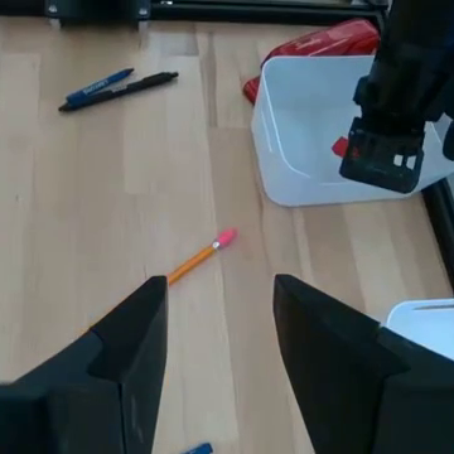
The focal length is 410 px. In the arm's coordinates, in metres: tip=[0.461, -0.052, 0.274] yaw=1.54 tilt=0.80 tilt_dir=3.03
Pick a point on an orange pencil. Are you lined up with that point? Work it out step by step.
Orange pencil: at (202, 257)
Where the gripper would land if lowered straight down: (176, 381)
Gap right in the image ≈ 0.022 m
Gap up in the image ≈ 0.115 m
Image right, in the arm's axes = (cos(yaw), sin(yaw)) = (cos(1.54), sin(1.54)) = (0.031, 1.000)
Image up, in the arm's axes = (-sin(yaw), cos(yaw)) = (-1.000, 0.031)
Move = gap right × image right + gap up × image up = 0.022 × (0.031, 1.000) + 0.115 × (-1.000, 0.031) = (-0.114, 0.026) m
Target = tip + move = (0.461, -0.052) + (-0.114, 0.026) = (0.347, -0.026) m
Length of the move = √((-0.114)² + 0.026²) = 0.117 m
Lined up (within 0.02 m)? 0.117 ≥ 0.02, so no
